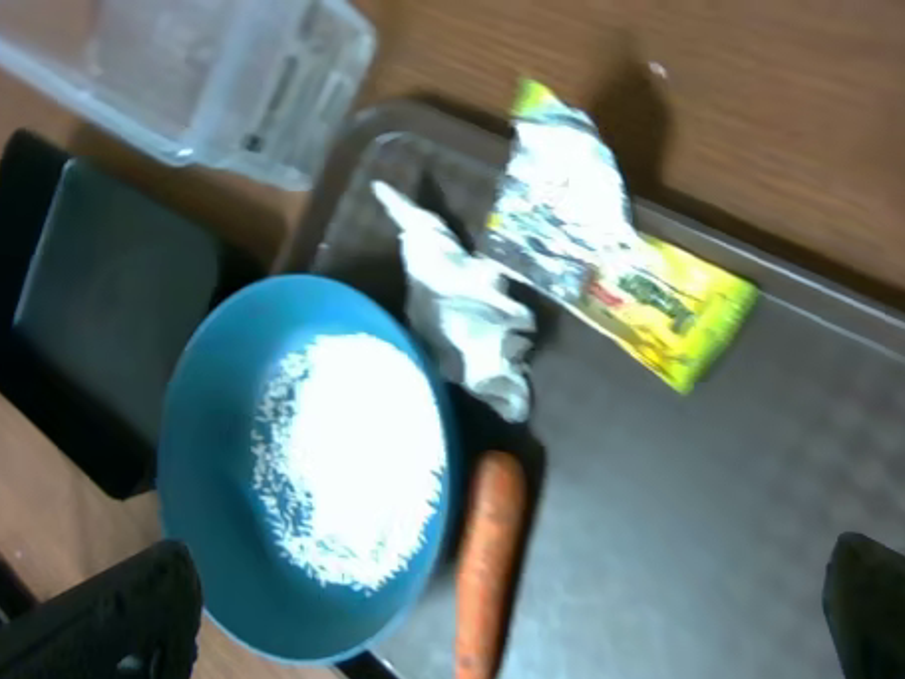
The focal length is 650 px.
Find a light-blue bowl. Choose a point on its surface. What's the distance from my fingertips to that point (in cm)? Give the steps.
Where the fingertips would meet: pixel (495, 593), depth ≈ 9.5 cm
Light-blue bowl: pixel (307, 624), depth ≈ 35.5 cm
Ahead = object depth - fingertip depth = 35.5 - 9.5 = 26.0 cm
Right of the fingertips ≈ -10.5 cm
Down from the fingertips ≈ 11.4 cm
Distance = √(ahead² + right² + down²) = √(26.0² + (-10.5)² + 11.4²) = 30.3 cm
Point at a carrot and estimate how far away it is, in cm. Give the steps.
Location: (496, 500)
Edge pixels: (459, 576), (508, 584)
Size in pixels = √((508 - 459)² + (584 - 576)²) = 50 px
Physical size ≈ 2.4 cm
Depth = focal length × physical size / size in pixels = 650 × 2.4 / 50 = 31.2 cm
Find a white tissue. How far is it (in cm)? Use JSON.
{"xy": [470, 319], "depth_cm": 31.9}
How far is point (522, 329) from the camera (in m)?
0.322
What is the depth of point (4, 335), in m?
0.537
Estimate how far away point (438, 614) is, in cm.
34.6
